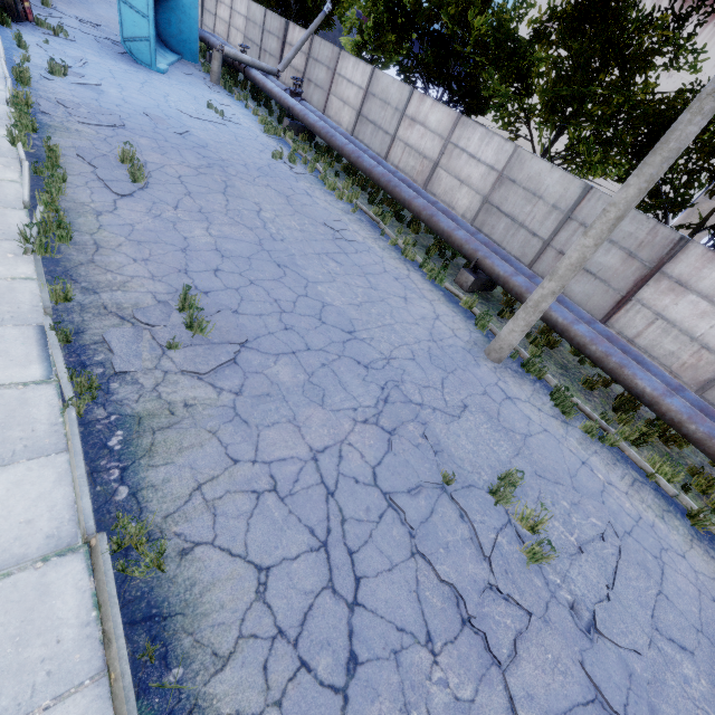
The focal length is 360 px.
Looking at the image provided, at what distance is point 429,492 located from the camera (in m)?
4.94

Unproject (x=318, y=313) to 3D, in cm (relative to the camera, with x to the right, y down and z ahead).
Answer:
(-77, -88, 712)

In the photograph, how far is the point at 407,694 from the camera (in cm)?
326

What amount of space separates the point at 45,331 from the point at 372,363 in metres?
4.73

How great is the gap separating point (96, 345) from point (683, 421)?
10.6m

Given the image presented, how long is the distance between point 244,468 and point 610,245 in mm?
11546

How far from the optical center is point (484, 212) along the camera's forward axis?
518 inches

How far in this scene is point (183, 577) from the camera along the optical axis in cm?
326

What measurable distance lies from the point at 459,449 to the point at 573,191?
9594 mm

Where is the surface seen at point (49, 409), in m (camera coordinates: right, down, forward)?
(-3.33, 0.56, 3.87)

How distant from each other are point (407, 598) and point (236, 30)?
34.4 m

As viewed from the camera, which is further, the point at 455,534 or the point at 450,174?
the point at 450,174

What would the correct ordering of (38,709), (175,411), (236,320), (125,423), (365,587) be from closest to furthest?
(38,709) < (365,587) < (125,423) < (175,411) < (236,320)

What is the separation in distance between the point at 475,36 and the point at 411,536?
21.2 meters

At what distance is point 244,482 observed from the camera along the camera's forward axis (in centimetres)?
410

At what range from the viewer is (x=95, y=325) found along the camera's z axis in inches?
192

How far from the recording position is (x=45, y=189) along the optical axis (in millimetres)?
6656

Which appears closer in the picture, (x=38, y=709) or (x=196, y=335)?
(x=38, y=709)

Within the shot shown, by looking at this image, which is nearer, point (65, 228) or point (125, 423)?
point (125, 423)

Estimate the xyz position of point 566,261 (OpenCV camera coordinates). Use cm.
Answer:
(403, -184, 688)

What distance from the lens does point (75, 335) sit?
4648 mm

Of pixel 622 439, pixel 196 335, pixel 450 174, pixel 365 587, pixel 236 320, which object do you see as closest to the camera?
pixel 365 587

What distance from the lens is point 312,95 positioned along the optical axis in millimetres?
19797
